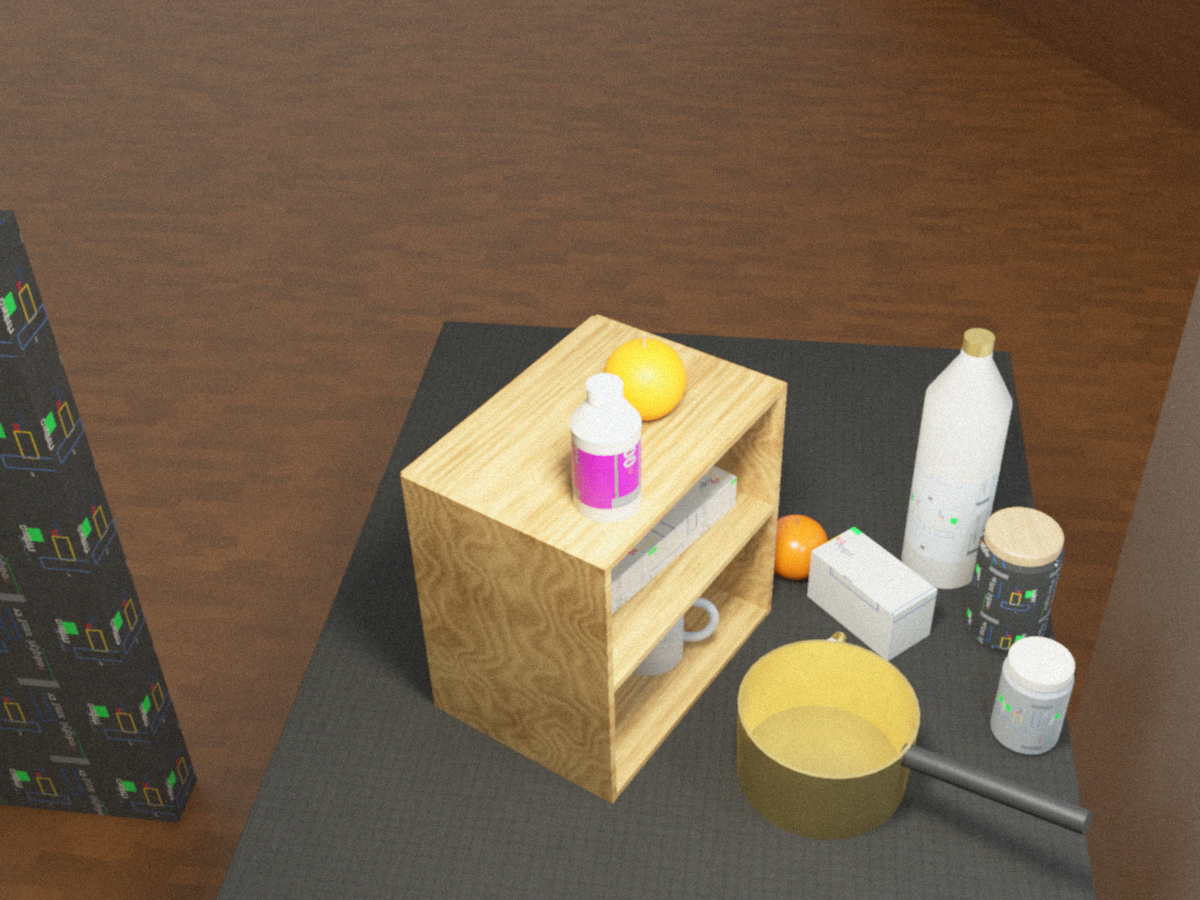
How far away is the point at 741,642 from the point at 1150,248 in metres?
2.890

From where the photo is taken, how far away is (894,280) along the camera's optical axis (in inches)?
151.15

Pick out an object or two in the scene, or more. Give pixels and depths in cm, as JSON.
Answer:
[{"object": "jar", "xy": [1014, 577], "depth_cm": 143.2}, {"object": "bottle", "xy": [606, 452], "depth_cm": 116.6}]

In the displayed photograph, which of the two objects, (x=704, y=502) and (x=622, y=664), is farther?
(x=704, y=502)

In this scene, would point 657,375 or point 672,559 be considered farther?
point 672,559

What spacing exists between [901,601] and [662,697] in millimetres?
269

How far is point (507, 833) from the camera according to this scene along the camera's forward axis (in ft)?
4.400

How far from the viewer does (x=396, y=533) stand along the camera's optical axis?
66.02 inches

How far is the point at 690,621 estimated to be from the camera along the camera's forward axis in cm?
154.1

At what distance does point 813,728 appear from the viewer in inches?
56.13

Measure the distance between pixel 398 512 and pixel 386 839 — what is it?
47.2 cm

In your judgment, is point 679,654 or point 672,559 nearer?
point 672,559

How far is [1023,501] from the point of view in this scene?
1.693m

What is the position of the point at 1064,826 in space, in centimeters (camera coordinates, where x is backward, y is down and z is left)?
(-120.1, 32.1, -39.6)

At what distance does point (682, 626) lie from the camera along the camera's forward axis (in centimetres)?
147.4

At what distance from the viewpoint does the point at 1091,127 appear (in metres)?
4.518

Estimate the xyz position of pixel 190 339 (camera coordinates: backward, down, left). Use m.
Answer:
(-3.702, -0.290, 1.075)

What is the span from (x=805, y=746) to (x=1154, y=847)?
0.741 metres
